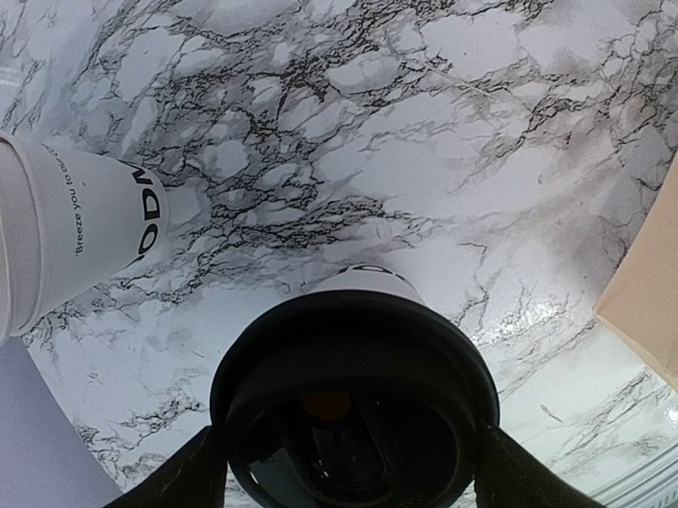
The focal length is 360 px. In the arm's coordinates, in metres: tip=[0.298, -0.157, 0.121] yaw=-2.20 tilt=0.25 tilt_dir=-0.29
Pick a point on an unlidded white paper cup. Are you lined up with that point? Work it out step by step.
Unlidded white paper cup: pixel (83, 214)
Where the gripper would land: (349, 447)
Error right in the image ≈ -0.112 m
Error up in the image ≈ 0.068 m
Image right, in the arm's axes = (cos(yaw), sin(yaw)) = (cos(-2.20), sin(-2.20)) = (-0.589, -0.808)
Image up, in the arm's axes = (-sin(yaw), cos(yaw)) = (0.808, -0.589)
Move = error right × image right + error up × image up = -0.112 × (-0.589, -0.808) + 0.068 × (0.808, -0.589) = (0.121, 0.050) m
Goal = tip + move = (0.298, -0.157) + (0.121, 0.050) = (0.419, -0.107) m
Distance to move = √(0.121² + 0.050²) = 0.131 m
Lined up (within 0.02 m)? 0.131 ≥ 0.02, so no
